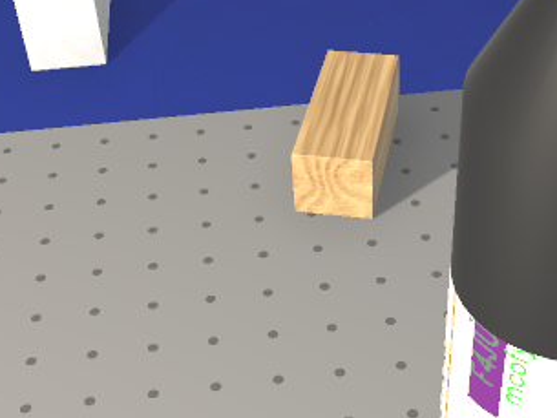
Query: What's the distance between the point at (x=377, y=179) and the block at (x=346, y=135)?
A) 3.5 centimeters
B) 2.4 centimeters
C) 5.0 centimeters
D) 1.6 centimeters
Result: A) 3.5 centimeters
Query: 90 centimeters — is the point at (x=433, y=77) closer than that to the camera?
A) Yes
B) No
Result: B) No
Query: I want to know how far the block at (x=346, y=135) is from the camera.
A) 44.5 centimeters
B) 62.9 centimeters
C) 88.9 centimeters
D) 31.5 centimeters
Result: B) 62.9 centimeters
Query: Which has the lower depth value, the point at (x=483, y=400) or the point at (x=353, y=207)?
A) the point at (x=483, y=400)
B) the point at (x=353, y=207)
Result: A) the point at (x=483, y=400)
